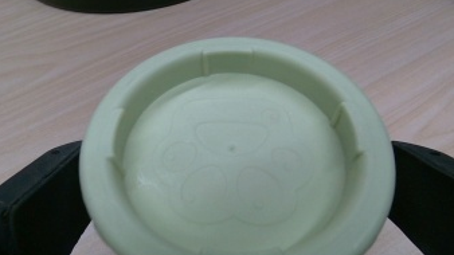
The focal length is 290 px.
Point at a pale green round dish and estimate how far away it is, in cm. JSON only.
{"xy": [237, 159], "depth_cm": 8.3}
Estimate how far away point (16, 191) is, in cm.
6.2
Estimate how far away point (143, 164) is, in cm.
8.3
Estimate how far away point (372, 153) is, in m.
0.071
